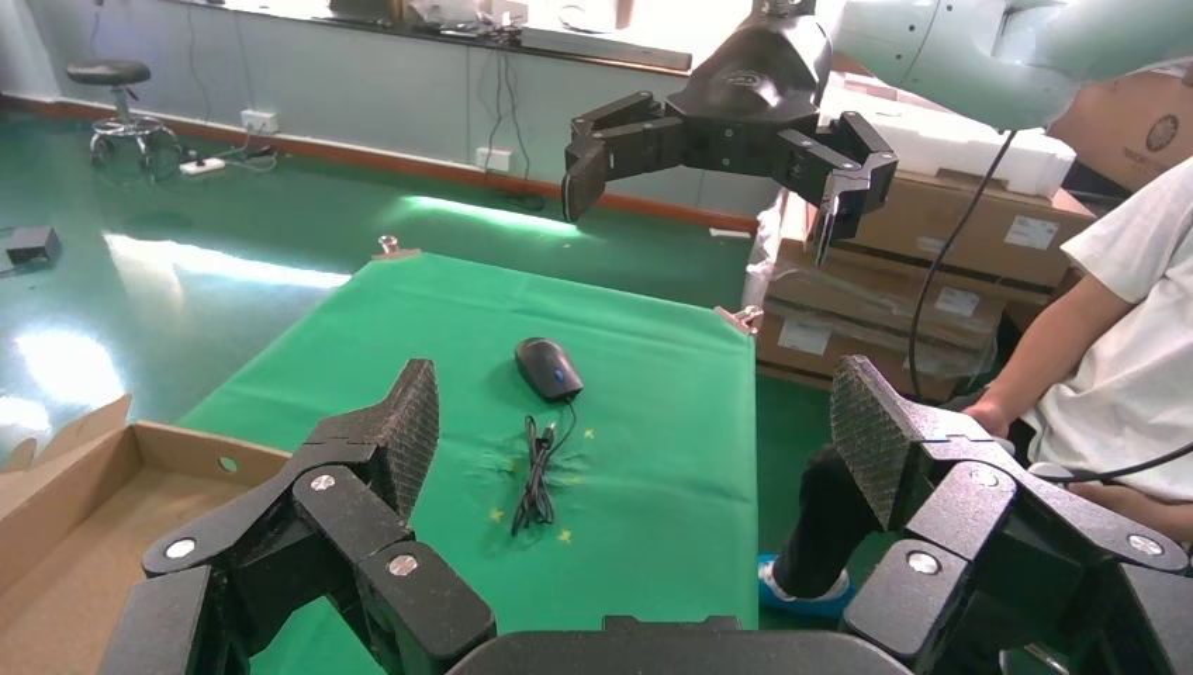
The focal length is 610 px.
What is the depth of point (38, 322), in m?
2.004
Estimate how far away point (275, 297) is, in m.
2.246
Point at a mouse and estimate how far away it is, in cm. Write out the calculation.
Position in the image: (549, 367)
Edges: (527, 382), (569, 357)
Apparent size = sqrt((569 - 527)**2 + (382 - 357)**2) = 49 px
Physical size ~ 5.9 cm
Distance = focal length * physical size / apparent size = 610 * 5.9 / 49 = 73.4 cm
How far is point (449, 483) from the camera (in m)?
0.598
